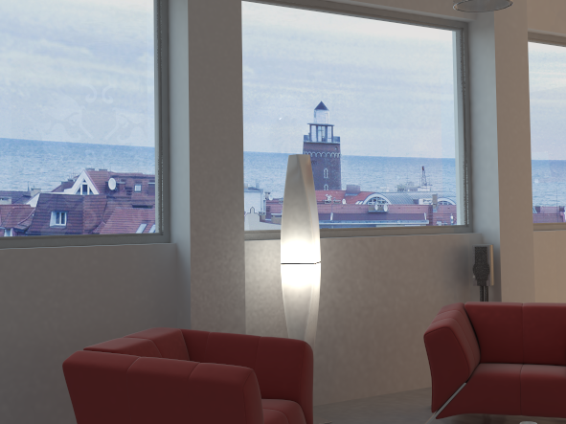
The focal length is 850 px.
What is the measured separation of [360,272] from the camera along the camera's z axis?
21.0 ft

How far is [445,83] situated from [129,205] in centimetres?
300

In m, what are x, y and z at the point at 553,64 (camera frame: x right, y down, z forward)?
(2.51, -1.37, 7.81)

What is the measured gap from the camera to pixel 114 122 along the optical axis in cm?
551

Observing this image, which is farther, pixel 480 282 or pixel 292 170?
pixel 480 282

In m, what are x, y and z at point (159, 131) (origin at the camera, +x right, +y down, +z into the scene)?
(-0.83, -0.54, 5.66)

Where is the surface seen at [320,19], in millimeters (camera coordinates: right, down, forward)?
(284, -1463, 6399)

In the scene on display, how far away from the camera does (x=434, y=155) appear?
700 cm

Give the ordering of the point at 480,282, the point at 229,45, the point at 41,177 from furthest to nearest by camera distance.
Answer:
the point at 480,282 > the point at 229,45 > the point at 41,177

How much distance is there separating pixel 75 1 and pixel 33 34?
14.0 inches

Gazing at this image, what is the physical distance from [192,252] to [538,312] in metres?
2.37

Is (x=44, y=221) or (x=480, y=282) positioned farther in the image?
(x=480, y=282)

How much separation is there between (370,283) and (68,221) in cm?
235

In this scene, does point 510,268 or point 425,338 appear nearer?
point 425,338

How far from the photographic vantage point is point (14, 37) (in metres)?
5.17

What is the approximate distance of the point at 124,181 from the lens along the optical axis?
18.2 ft

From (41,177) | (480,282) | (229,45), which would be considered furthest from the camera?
(480,282)

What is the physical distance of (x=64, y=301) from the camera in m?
5.20

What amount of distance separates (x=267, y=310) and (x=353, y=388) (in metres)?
0.97

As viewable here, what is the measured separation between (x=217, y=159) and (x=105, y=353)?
1.81m

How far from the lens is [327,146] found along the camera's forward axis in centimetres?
642

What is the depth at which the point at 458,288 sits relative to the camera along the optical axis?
6.95 metres

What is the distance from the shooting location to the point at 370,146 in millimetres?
6640
